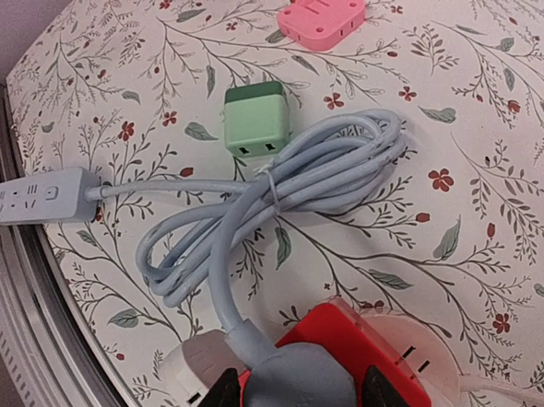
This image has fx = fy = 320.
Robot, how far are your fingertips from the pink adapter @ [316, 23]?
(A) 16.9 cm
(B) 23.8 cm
B
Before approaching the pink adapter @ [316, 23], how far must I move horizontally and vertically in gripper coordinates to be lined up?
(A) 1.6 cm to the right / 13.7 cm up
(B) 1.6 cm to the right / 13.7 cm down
A
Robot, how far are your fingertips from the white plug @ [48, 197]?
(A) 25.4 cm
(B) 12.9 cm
A
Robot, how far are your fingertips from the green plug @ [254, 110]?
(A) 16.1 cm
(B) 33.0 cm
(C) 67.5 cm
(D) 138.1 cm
A
